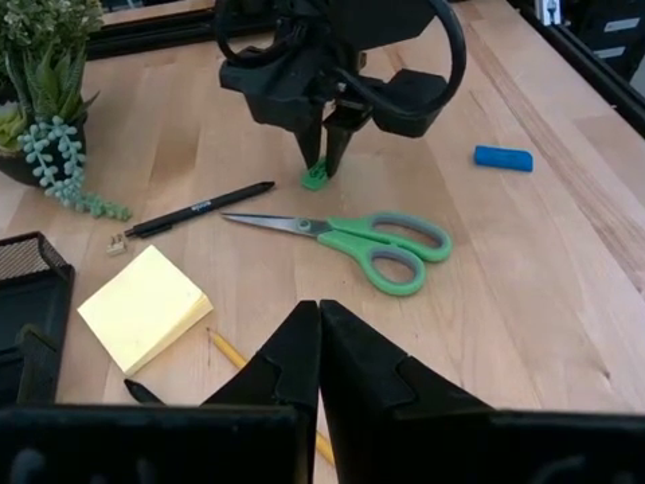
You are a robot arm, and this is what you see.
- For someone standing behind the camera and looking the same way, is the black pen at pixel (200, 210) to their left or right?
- left
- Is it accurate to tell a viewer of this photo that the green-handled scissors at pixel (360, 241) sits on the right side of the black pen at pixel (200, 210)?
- yes
